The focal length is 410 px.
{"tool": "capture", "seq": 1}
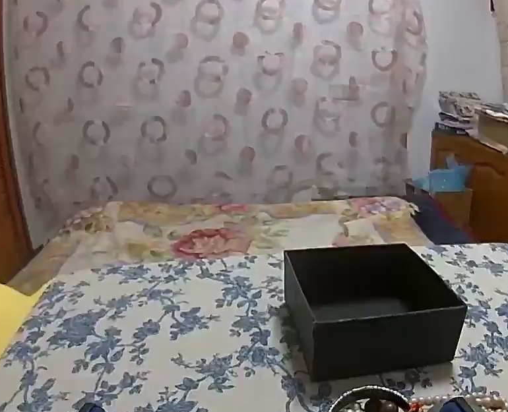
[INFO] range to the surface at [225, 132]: 2.21 m
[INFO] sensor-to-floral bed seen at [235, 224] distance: 1.42 m
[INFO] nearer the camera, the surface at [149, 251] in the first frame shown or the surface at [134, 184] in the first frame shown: The surface at [149, 251] in the first frame shown
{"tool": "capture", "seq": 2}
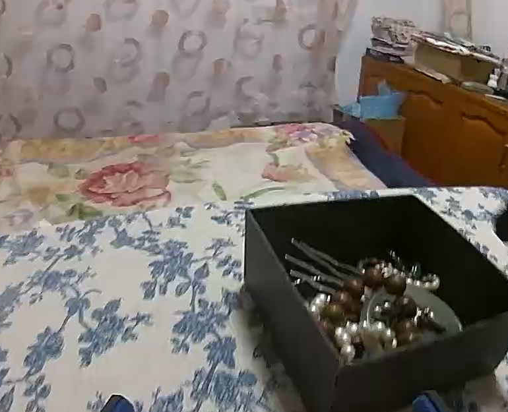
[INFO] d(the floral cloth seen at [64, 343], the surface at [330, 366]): 0.16 m
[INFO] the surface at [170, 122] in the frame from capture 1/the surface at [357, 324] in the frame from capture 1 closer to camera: The surface at [357, 324] in the frame from capture 1
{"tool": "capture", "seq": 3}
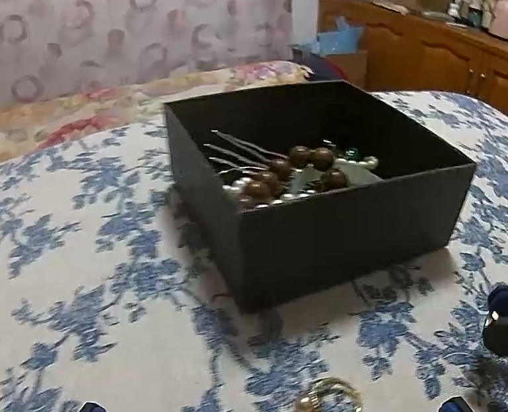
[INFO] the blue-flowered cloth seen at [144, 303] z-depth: 0.18 m
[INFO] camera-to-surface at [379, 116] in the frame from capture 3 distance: 0.25 m
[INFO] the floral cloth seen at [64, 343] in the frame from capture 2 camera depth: 0.22 m
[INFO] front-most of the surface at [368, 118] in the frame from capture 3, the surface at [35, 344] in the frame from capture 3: The surface at [35, 344] in the frame from capture 3
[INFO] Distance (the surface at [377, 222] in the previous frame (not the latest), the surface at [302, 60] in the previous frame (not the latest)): 2.01 m
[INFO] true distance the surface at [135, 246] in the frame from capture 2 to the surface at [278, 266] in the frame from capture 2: 0.15 m
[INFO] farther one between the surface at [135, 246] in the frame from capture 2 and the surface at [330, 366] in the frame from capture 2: The surface at [135, 246] in the frame from capture 2
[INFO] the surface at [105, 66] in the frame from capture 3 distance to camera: 1.90 m
